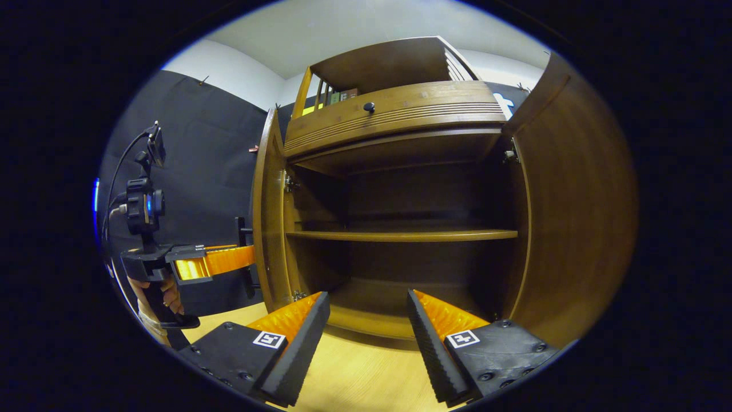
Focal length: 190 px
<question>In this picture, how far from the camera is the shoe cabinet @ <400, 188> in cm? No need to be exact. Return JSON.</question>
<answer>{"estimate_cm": 70}</answer>
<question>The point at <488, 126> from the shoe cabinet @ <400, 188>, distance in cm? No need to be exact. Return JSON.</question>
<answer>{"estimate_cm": 46}</answer>
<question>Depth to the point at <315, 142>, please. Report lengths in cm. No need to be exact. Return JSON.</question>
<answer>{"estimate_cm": 41}</answer>
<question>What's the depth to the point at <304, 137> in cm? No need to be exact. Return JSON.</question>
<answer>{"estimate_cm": 43}</answer>
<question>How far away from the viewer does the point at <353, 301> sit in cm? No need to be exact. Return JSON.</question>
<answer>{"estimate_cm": 57}</answer>
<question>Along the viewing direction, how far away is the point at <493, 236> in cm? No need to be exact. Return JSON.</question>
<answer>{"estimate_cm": 25}</answer>
